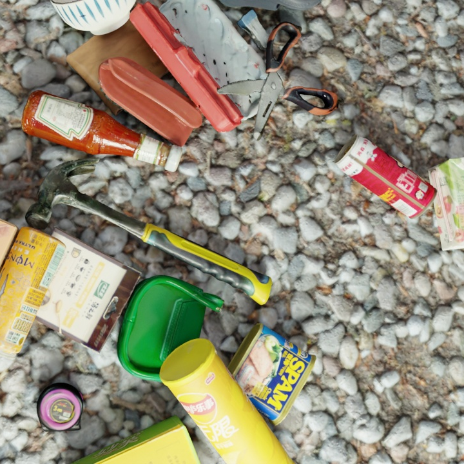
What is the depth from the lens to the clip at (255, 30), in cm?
83.2
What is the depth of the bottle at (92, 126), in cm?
76.3
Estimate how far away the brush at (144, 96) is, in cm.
76.0
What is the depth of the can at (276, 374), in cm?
75.6
